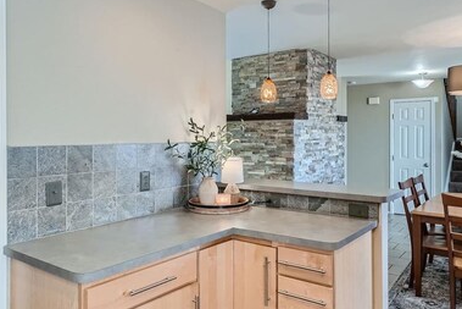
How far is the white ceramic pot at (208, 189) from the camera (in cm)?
257.4
